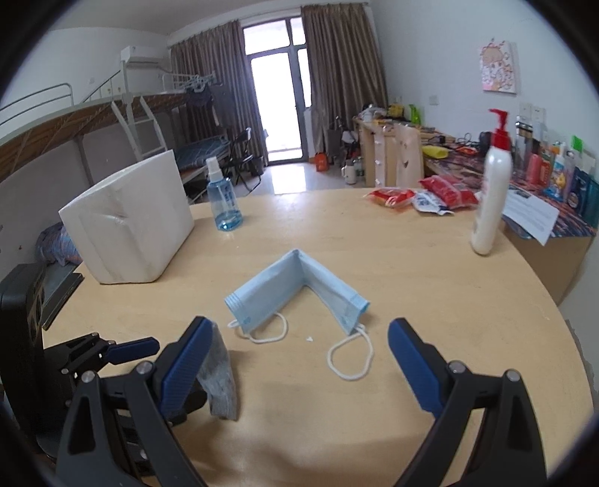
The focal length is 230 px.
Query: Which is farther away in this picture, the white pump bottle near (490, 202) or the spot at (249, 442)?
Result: The white pump bottle near (490, 202), I'd say.
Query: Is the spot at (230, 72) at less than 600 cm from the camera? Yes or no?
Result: yes
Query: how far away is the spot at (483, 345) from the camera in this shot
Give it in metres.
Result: About 0.149 m from the camera.
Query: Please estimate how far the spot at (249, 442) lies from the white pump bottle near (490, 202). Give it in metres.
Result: ~0.351 m
